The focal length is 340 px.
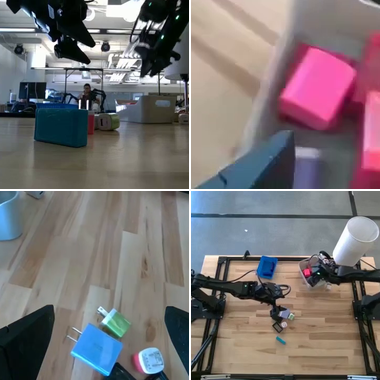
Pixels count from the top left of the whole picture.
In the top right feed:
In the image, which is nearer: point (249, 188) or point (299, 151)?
point (249, 188)

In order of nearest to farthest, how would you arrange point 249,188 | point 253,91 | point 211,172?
point 249,188, point 211,172, point 253,91

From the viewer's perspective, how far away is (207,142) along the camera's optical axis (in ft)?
0.852

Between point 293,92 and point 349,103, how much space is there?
0.045 metres

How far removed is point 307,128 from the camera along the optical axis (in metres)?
0.248

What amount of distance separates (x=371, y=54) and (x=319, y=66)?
0.048 meters

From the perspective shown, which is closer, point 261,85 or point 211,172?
point 211,172

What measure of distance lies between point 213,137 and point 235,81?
0.154ft

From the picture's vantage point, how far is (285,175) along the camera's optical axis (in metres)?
0.092

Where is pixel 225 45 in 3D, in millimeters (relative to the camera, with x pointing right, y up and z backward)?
(-48, 40, -288)

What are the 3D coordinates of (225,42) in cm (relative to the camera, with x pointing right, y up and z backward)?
(-4.8, 4.3, -28.9)

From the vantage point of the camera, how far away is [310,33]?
0.266 meters

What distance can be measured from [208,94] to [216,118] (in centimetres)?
2.0

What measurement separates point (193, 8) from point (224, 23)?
0.096 feet

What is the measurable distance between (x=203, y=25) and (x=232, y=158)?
0.113 meters

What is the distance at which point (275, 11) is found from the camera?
0.302 meters

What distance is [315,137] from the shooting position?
24.4cm

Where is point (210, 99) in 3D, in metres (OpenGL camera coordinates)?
(-0.055, -0.003, -0.271)

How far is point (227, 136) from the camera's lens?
0.262m

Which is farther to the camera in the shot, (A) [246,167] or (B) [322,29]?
(B) [322,29]

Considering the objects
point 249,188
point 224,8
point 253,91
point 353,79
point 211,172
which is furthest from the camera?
point 224,8

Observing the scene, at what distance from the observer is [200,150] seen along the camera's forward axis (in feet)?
0.845

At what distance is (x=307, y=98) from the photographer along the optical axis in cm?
20.7
